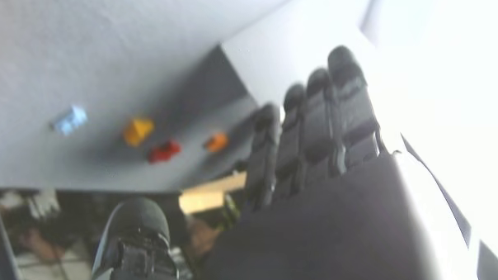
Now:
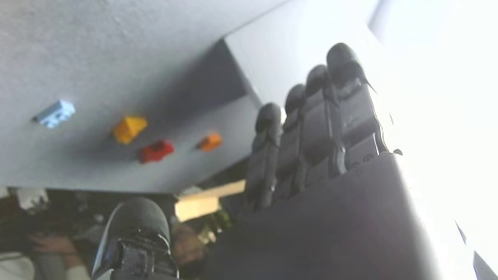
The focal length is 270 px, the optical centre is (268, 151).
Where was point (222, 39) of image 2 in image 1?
[218, 45]
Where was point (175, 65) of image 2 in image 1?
[175, 72]
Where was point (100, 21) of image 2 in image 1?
[104, 37]
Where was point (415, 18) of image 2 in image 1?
[406, 15]
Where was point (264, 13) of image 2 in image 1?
[256, 20]
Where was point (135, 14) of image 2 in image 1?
[136, 29]
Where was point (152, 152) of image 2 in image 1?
[160, 152]
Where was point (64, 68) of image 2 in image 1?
[75, 80]
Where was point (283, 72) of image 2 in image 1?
[274, 74]
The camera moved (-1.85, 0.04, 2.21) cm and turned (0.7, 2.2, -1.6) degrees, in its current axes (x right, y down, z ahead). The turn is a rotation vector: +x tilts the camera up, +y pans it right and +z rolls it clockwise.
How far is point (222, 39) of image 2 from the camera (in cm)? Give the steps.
Same point in image 1: (218, 45)
Lens distortion: small
Without the rotation = (218, 45) rotated by (-0.7, -2.2, 1.6) degrees = (210, 46)
Disparity in x = 210 - 222 = -12 px
Pixels from centre = 210 - 268 = -58 px
Depth = (focal length * move right - pixels from centre * move ahead) / disparity = (270 * (-1.85) - (-58) * 2.21) / (-12) = (-499.5 - (-128.18)) / (-12) = -371.32 / (-12) = 30.9 cm
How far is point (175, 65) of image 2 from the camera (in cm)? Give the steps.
Same point in image 1: (175, 72)
Lens distortion: small
Without the rotation = (175, 72) rotated by (-0.7, -2.2, 1.6) degrees = (166, 72)
Disparity in x = 166 - 175 = -9 px, too small to triangulate
Depth ~ 31.4 cm
